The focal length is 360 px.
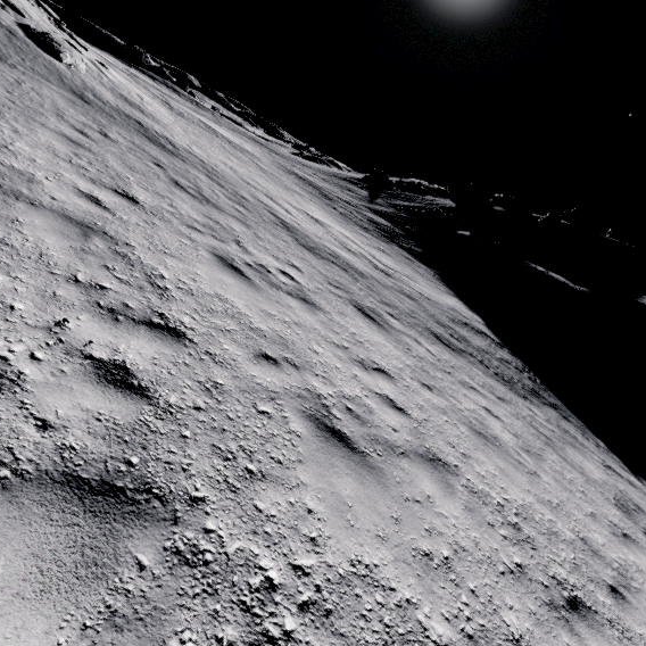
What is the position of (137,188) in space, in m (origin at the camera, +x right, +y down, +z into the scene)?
(-3.87, -2.81, 7.70)

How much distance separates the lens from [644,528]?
26.6ft

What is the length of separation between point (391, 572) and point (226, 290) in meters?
4.54

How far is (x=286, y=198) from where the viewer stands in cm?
2023

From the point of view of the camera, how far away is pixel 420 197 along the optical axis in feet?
162

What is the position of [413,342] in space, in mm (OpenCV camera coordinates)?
(2563, 562, 10226)

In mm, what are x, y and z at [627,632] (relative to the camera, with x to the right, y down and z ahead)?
(3756, 3821, 4379)

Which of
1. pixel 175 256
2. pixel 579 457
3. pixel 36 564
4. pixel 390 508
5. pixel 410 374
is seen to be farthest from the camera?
pixel 579 457

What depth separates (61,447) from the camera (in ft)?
8.12

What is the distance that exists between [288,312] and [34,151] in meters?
4.99

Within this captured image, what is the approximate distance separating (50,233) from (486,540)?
6.46 meters

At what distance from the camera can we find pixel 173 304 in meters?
4.76

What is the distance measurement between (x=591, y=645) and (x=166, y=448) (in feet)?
16.1

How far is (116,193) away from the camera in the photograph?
6.78m

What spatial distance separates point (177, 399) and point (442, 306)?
17211 mm

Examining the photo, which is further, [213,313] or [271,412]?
[213,313]

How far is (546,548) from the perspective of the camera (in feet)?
16.3

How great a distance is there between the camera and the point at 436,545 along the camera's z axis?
3753 millimetres

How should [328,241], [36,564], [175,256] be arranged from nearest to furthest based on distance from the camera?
[36,564]
[175,256]
[328,241]

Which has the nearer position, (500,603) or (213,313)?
(500,603)

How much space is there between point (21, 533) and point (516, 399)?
1257 centimetres

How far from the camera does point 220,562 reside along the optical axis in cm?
242

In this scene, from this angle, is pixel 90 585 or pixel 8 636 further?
pixel 90 585
